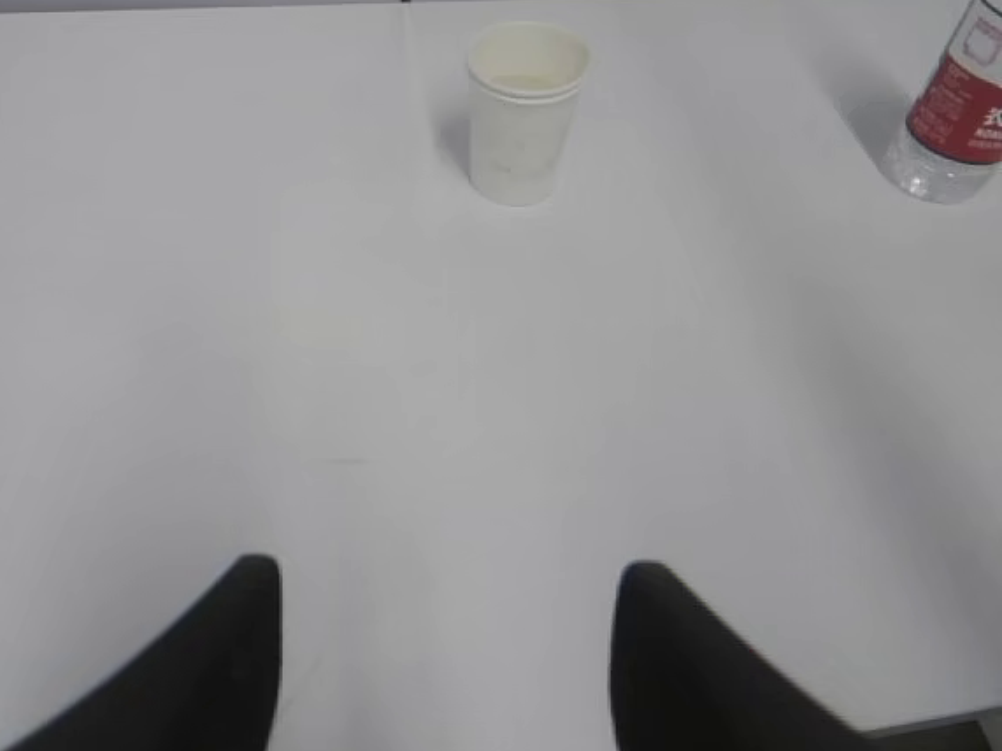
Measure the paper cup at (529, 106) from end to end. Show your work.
True span ≈ 10.2 cm
Edges: (529, 23), (529, 204)
Apparent span = 204 − 23 = 181 px
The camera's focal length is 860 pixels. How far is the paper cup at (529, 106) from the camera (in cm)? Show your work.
Depth = focal length × true span / apparent span = 860 × 10.2 / 181 = 48.5 cm
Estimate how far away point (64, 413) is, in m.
0.42
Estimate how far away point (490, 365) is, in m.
0.45
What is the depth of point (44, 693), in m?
0.33
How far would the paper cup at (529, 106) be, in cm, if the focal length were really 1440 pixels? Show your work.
Depth = focal length × true span / apparent span = 1440 × 10.2 / 181 = 81.1 cm
